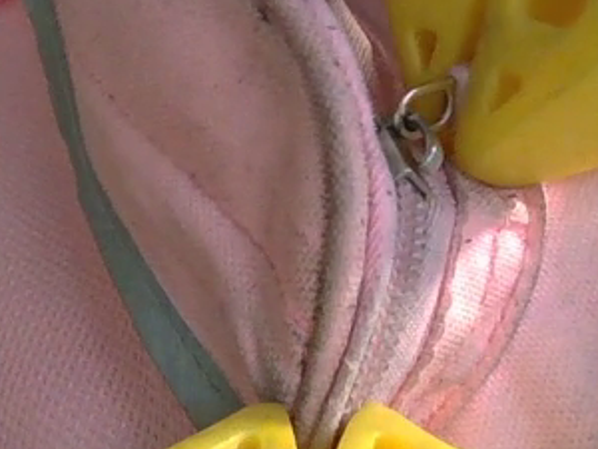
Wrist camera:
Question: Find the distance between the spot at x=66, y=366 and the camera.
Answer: 0.133 metres

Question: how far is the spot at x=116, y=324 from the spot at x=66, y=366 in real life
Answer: 0.011 metres

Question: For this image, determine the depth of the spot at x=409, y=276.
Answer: 0.098 metres

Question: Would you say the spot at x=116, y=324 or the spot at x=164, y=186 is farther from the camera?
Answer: The spot at x=116, y=324

